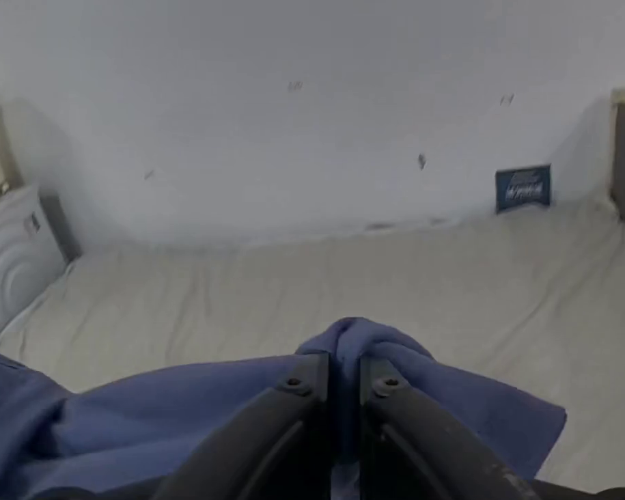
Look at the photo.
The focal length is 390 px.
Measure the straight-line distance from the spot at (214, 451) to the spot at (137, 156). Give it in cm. 146.8 centimeters
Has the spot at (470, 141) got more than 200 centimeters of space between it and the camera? no
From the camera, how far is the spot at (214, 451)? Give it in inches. 2.8 inches
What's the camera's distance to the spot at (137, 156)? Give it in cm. 133.9 centimeters
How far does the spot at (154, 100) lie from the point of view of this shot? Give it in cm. 120.2 centimeters
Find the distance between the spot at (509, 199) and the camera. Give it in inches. 42.5 inches
